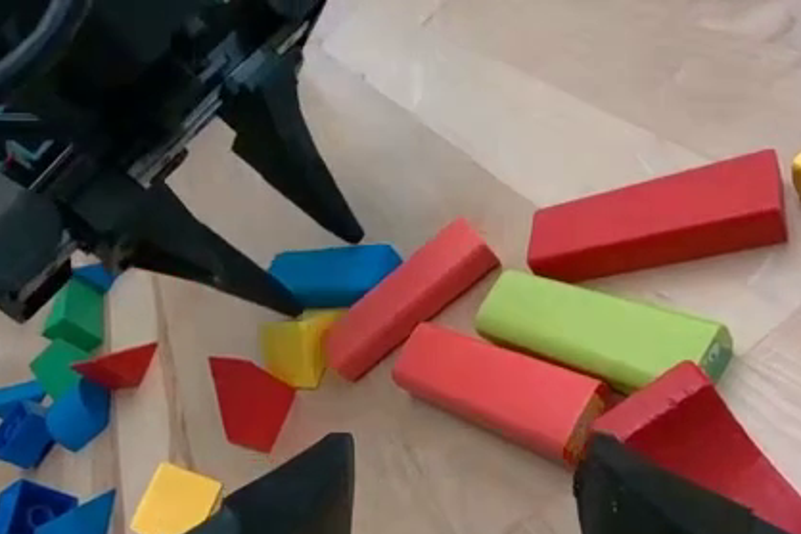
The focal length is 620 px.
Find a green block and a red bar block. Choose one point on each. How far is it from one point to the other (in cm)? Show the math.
Green block: pixel (616, 337), depth ~ 18.0 cm
Red bar block: pixel (706, 211), depth ~ 18.3 cm
Offset across the image ~ 4.7 cm
Depth offset = 18.3 - 18.0 = 0.3 cm
Straight-line distance = sqrt(offset across the image**2 + depth offset**2) = sqrt(4.7**2 + 0.3**2) = 4.7 cm
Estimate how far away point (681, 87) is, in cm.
23.2
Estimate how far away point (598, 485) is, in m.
0.094
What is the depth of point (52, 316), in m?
0.413
